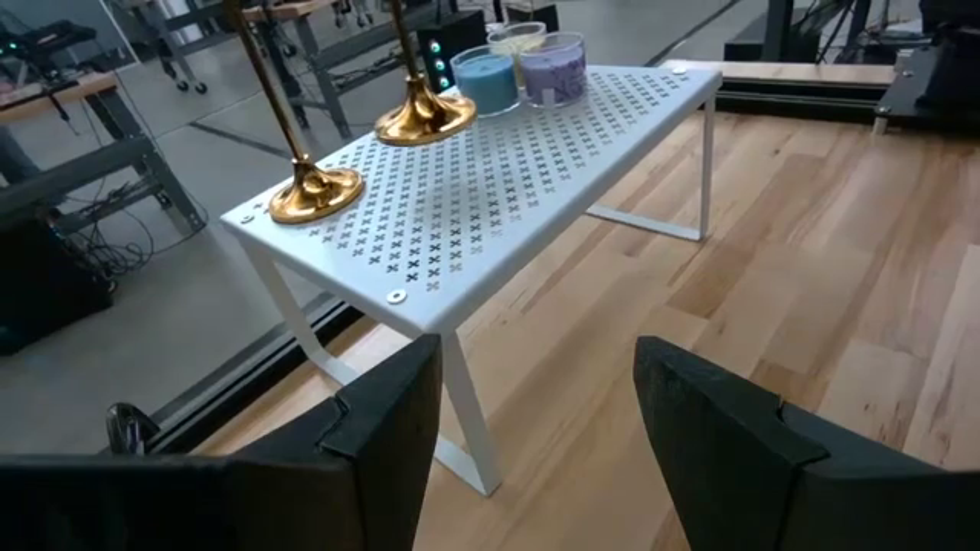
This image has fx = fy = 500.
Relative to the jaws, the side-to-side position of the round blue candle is 1.9 centimeters left.
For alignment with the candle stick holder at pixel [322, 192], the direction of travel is left.
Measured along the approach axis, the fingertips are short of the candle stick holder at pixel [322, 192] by 24.0 centimeters.
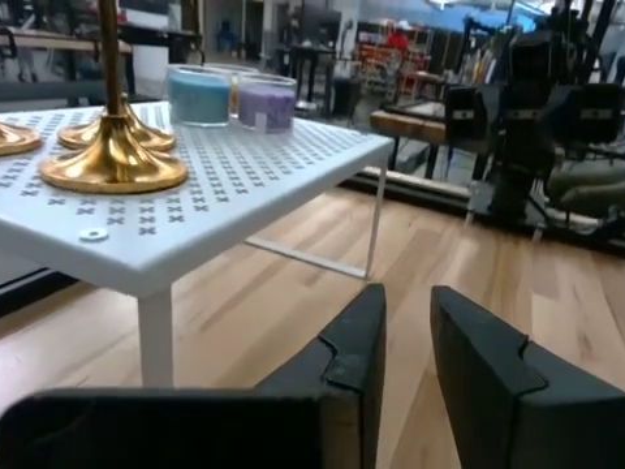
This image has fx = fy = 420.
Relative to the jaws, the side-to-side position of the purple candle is 10.3 centimeters left.
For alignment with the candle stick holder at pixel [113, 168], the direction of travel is left.
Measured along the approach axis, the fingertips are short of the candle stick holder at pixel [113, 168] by 10.9 centimeters.
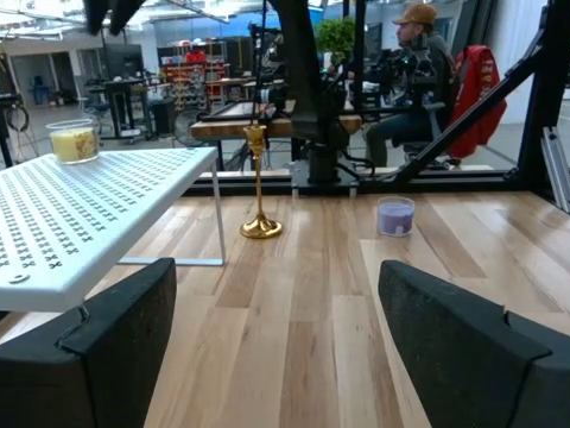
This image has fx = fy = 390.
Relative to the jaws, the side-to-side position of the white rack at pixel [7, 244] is 16.1 centimeters left.
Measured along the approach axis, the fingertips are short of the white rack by 12.3 centimeters.
